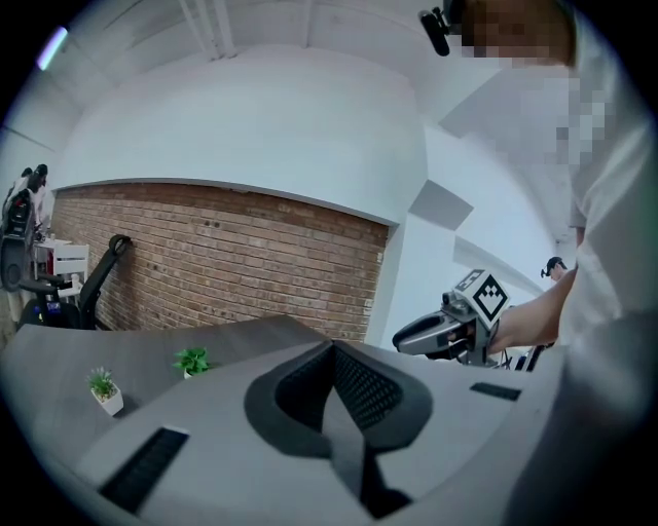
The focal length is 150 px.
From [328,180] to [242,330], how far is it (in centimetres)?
85.1

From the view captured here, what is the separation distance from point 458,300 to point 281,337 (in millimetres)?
639

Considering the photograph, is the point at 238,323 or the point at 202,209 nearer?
the point at 238,323

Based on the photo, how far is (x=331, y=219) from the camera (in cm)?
93.0

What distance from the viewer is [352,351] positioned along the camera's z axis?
91 mm

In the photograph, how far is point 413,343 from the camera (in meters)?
0.204

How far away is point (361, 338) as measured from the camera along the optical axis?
994mm

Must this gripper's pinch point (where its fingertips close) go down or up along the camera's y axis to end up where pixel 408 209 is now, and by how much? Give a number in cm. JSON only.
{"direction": "up", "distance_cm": 37.1}

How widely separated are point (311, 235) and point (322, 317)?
0.515 m

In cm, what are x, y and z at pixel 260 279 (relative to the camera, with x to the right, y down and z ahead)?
(-40.8, 9.1, 87.5)

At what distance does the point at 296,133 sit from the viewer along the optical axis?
73.4cm

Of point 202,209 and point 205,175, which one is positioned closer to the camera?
point 205,175

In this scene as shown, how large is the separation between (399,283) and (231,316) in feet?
3.345

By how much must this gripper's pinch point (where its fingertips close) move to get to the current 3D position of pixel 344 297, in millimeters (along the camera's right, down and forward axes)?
(91, 154, 853)

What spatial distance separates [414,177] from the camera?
29.80 inches

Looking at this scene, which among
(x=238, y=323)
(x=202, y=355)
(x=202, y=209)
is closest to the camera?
(x=202, y=355)

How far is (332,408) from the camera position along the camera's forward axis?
0.308 m

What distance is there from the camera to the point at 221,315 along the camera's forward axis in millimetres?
839

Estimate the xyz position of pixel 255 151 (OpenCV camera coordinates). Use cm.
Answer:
(-41.2, -63.6, 70.6)

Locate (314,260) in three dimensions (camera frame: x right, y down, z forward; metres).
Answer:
(-0.091, -0.026, 0.923)

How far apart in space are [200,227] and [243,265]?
383 mm

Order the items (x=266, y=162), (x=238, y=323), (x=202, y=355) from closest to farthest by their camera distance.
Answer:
(x=202, y=355), (x=238, y=323), (x=266, y=162)

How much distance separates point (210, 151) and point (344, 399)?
1191 millimetres

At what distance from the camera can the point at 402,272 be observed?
0.803 metres

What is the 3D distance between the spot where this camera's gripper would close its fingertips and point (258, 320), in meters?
0.754

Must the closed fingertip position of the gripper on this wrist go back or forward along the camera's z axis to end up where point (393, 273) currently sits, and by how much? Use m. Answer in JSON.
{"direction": "forward", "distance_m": 0.737}
